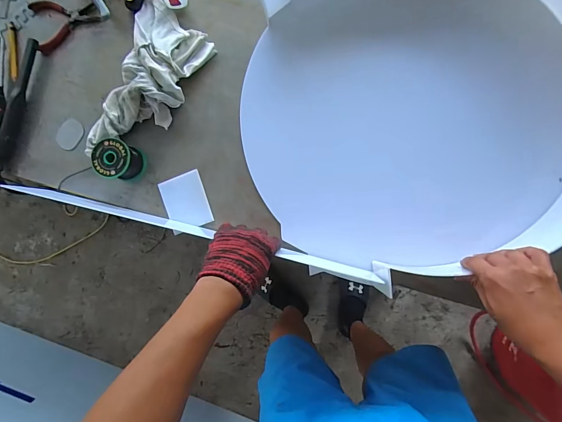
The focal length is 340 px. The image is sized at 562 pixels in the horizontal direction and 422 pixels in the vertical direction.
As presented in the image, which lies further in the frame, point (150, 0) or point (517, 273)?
point (150, 0)

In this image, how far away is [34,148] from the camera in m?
0.652

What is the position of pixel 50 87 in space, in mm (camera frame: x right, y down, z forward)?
(-464, -248, 645)

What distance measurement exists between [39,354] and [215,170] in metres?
1.580

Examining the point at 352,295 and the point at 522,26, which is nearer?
the point at 522,26

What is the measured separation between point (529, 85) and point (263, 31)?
494 mm

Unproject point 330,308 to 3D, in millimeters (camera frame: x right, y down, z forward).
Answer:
(187, 378, 1338)

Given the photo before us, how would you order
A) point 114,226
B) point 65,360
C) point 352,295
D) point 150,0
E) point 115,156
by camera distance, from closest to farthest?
1. point 115,156
2. point 150,0
3. point 352,295
4. point 114,226
5. point 65,360

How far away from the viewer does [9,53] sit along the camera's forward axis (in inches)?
25.50

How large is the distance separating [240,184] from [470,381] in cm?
122.3

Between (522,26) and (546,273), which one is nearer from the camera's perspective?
(546,273)

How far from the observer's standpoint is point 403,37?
667mm

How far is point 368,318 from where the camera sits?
1.329 m

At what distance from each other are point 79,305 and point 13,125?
103.6cm

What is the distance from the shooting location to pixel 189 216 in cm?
61.4

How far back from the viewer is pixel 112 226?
1.420 metres

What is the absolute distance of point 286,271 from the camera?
1310 mm

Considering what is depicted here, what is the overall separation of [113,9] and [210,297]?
0.619 m

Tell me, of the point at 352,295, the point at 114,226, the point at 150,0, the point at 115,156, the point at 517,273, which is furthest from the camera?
the point at 114,226

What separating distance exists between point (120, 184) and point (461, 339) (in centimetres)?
129.6

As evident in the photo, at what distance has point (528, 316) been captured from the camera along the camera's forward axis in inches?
15.97

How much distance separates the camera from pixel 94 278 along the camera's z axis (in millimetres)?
1426

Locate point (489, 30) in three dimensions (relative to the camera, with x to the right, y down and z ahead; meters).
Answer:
(0.382, -0.332, 0.615)
